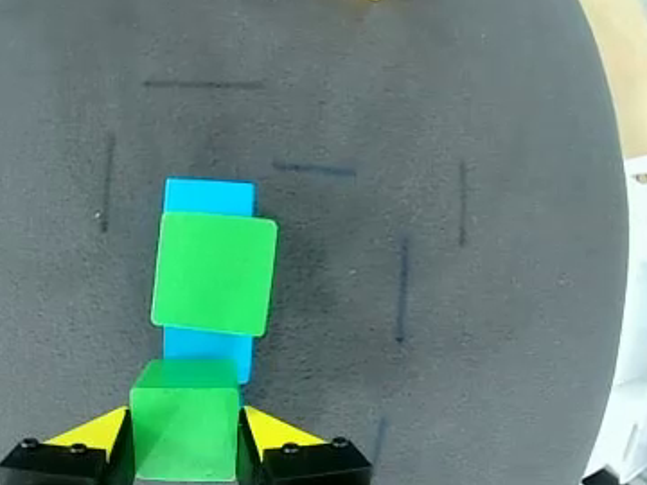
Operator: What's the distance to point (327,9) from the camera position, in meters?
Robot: It's about 0.164 meters away.
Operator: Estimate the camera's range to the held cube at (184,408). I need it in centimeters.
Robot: Its depth is about 8.5 centimeters.
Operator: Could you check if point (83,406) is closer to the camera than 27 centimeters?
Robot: yes
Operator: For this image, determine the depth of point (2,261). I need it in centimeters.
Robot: Roughly 12.3 centimeters from the viewpoint.
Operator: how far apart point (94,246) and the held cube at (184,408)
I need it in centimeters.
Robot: About 8.8 centimeters.
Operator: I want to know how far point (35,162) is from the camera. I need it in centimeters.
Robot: About 12.9 centimeters.
